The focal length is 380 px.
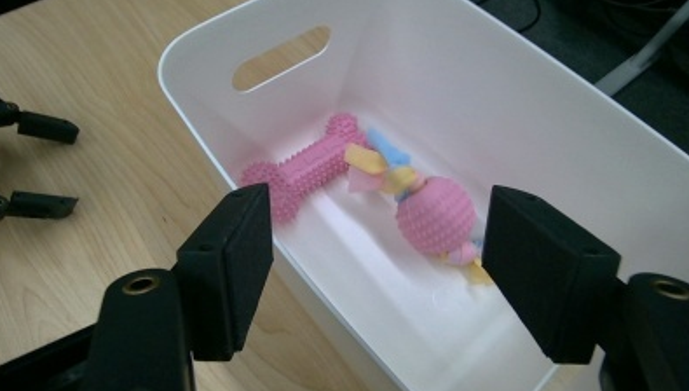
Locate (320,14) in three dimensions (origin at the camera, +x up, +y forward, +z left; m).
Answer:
(0.124, 0.260, 0.017)

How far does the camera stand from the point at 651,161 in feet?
0.643

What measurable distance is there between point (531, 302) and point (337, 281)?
0.709ft

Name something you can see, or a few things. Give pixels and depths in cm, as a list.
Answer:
- pink bone toy (302, 166): 30.3 cm
- white bin (538, 95): 22.9 cm
- knobbly ball toy (435, 217): 26.7 cm

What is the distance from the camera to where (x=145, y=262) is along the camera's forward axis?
0.297 meters

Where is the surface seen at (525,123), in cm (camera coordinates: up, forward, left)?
(4.7, 24.5, -11.8)

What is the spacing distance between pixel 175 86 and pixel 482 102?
197 millimetres

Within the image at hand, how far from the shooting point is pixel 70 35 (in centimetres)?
41.3

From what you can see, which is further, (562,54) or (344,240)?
(562,54)

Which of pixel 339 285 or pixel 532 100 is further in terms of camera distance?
pixel 339 285

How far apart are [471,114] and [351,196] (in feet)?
0.380

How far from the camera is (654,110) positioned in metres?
1.270

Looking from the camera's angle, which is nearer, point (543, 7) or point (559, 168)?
point (559, 168)

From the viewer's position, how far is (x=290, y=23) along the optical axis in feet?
0.819

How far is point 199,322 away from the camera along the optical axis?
0.072 metres

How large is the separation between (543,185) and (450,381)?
0.148 meters

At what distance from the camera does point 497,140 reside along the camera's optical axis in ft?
0.887

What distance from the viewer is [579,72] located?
1.347 m
